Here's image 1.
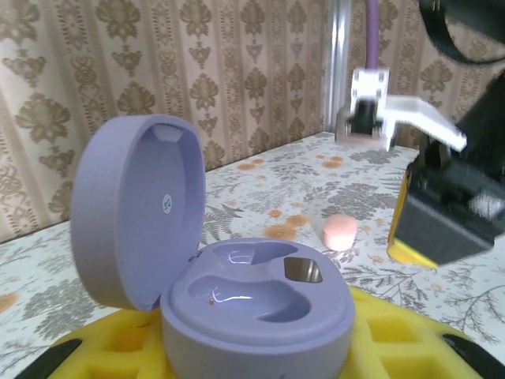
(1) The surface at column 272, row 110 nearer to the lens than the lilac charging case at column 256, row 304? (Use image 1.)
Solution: no
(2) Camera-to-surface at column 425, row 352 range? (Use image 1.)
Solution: ~56 mm
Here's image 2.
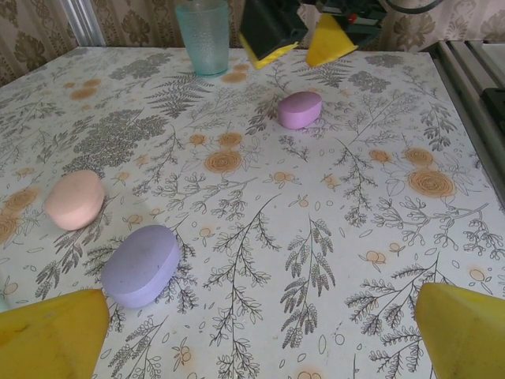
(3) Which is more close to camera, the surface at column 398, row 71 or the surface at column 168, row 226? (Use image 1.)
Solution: the surface at column 168, row 226
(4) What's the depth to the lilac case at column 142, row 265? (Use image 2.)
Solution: ~204 mm
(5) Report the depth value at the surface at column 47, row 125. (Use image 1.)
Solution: ~451 mm
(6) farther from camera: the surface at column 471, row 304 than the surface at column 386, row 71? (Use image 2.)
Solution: no
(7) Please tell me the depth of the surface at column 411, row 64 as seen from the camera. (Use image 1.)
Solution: ~723 mm
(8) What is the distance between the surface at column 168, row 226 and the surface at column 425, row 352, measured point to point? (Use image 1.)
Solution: ~65 mm
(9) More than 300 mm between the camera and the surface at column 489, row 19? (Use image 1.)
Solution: no
